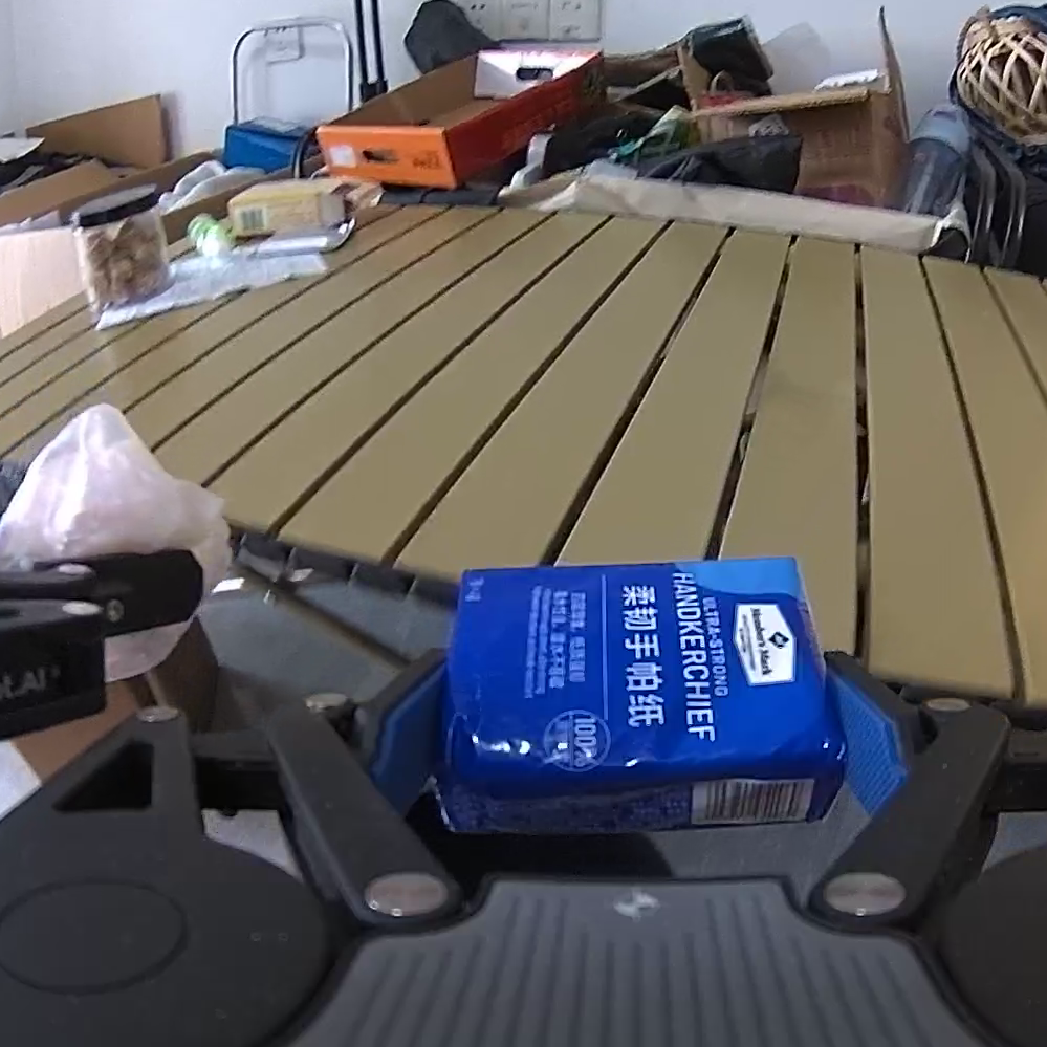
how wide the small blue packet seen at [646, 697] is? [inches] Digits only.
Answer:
2.4
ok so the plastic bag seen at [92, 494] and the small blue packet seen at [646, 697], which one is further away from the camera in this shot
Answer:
plastic bag
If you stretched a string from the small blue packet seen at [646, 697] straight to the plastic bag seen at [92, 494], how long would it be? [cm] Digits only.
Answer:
13.4
